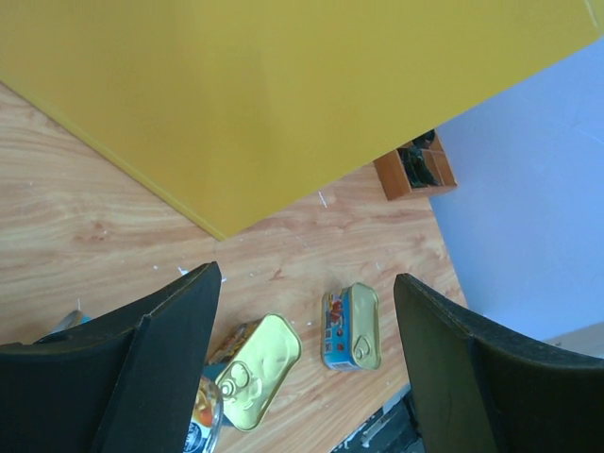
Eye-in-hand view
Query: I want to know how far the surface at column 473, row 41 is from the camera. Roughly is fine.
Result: 19 centimeters or so.
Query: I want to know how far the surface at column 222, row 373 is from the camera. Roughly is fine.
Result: 29 centimeters or so.
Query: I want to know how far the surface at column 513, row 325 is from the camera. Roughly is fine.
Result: 81 centimeters or so.
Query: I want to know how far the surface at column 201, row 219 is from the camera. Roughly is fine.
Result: 37 centimeters or so.
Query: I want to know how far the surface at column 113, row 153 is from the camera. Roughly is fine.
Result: 32 centimeters or so.
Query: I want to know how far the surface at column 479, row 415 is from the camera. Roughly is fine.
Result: 7 centimeters or so.
